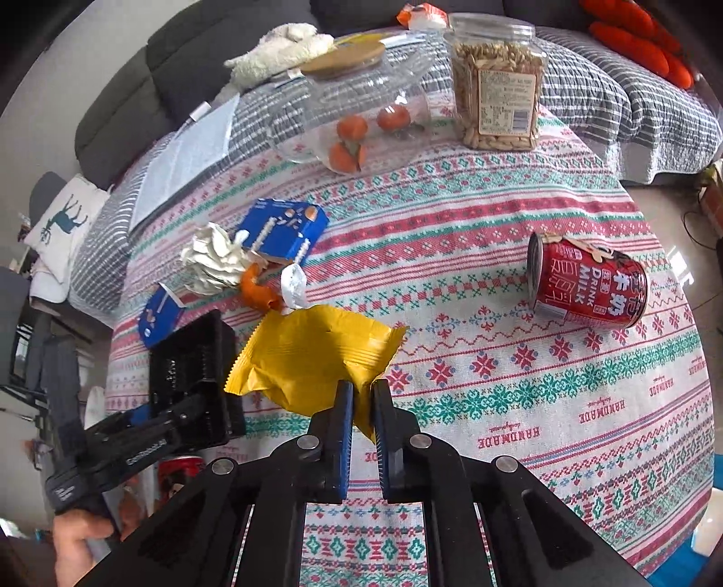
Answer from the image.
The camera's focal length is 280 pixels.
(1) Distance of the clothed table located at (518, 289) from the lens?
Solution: 175 millimeters
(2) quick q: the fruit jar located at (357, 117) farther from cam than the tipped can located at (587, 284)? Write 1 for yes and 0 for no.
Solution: 1
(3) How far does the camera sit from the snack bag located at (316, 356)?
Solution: 142 millimeters
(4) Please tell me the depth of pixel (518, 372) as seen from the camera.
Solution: 154 millimeters
